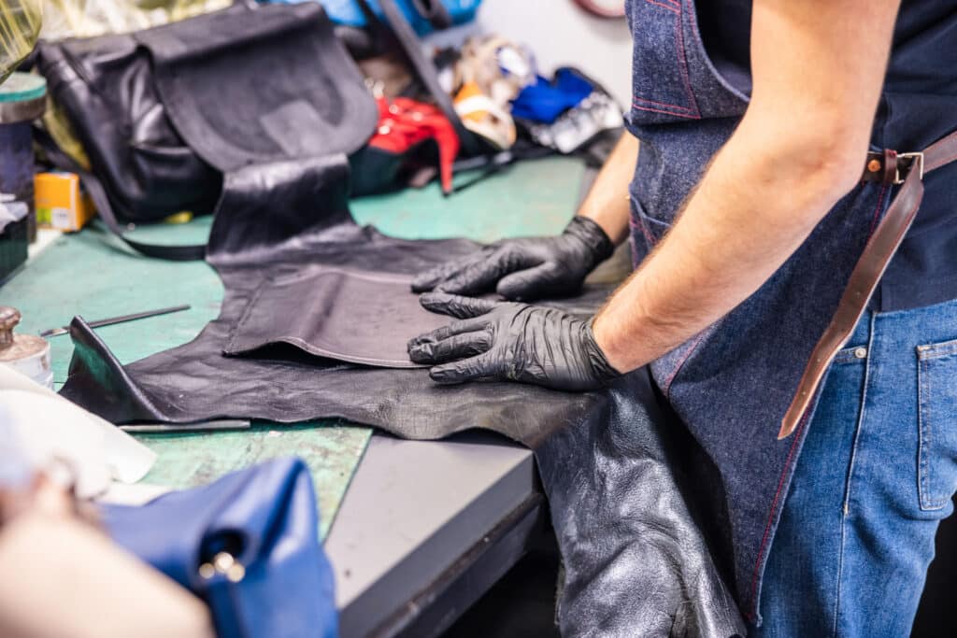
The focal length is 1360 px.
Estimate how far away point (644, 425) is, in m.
1.19
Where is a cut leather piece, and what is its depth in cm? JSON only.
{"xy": [335, 318], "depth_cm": 127.6}
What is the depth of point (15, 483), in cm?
84.4
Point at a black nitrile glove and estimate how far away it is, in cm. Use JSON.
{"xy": [510, 345], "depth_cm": 116.5}
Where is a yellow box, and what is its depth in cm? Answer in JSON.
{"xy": [62, 201], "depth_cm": 155.1}
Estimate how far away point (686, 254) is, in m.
1.06
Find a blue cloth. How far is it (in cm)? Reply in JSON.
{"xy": [551, 96], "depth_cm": 192.0}
